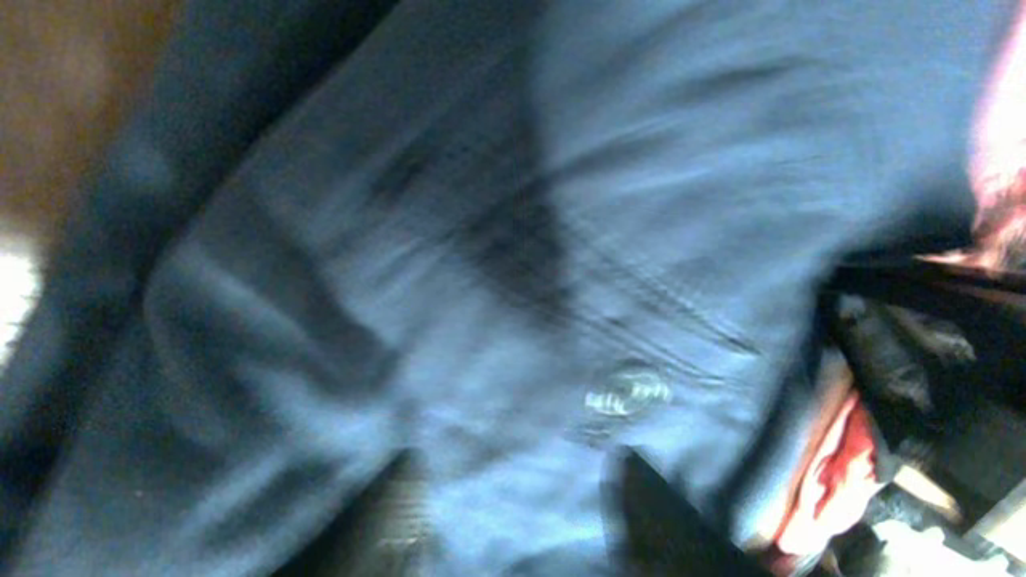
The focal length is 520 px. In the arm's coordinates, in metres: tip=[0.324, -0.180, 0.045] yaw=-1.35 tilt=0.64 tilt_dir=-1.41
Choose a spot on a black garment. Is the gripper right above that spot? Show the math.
Black garment: pixel (550, 205)
Where the gripper would land: (386, 338)
Offset right in the picture ≈ 0.052 m
Offset up in the picture ≈ 0.026 m
Picture right, in the arm's axes = (cos(yaw), sin(yaw)) = (cos(-1.35), sin(-1.35)) = (0.219, -0.976)
Picture up, in the arm's axes = (-sin(yaw), cos(yaw)) = (0.976, 0.219)
Move = offset right × picture right + offset up × picture up = 0.052 × (0.219, -0.976) + 0.026 × (0.976, 0.219) = (0.037, -0.045) m
Goal = tip + move = (0.324, -0.180) + (0.037, -0.045) = (0.361, -0.225) m
Distance to move = √(0.037² + (-0.045)²) = 0.058 m
Lined up (within 0.02 m)? 0.058 ≥ 0.02, so no
